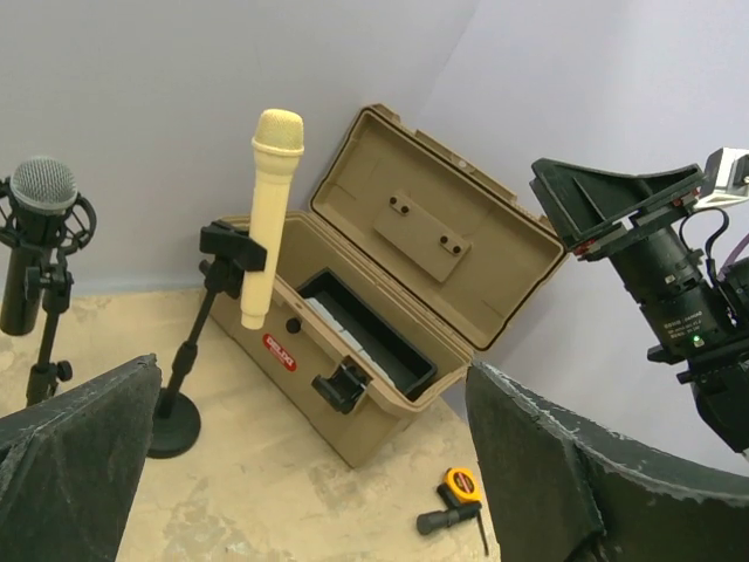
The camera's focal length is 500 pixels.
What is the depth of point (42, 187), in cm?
42.9
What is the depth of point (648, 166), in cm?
76.3
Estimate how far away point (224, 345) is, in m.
0.851
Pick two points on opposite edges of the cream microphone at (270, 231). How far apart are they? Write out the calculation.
Physical size ~ 21.9 cm
Edge pixels: (265, 316), (279, 110)
Size in the image = sqrt((279 - 265)**2 + (316 - 110)**2) = 206 px
